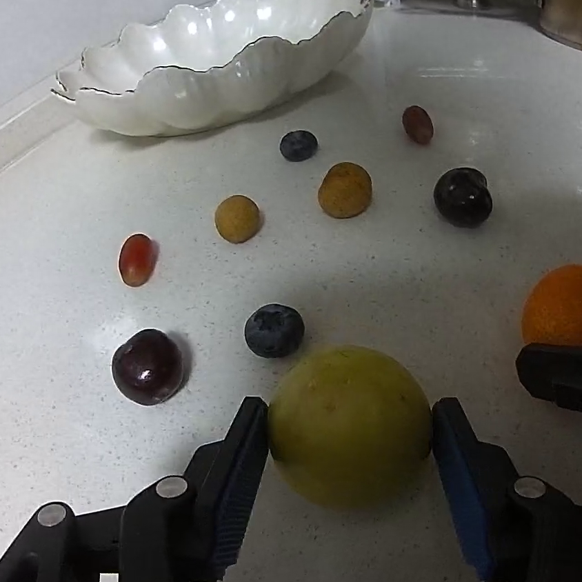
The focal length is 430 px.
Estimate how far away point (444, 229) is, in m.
0.20
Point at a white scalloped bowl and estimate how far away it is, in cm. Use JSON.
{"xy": [260, 65], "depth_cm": 22.6}
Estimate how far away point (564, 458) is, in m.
0.12
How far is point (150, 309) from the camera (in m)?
0.18
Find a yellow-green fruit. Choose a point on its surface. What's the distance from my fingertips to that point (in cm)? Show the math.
Where the fingertips would meet: at (349, 410), depth ≈ 13.1 cm
Yellow-green fruit: at (348, 411), depth ≈ 9.8 cm
Forward = object depth − fingertip depth = 9.8 − 13.1 = -3.3 cm
Right of the fingertips ≈ 0.0 cm
Down from the fingertips ≈ -0.8 cm
Total distance = √(forward² + right² + down²) = √((-3.3)² + 0.0² + (-0.8)²) = 3.4 cm
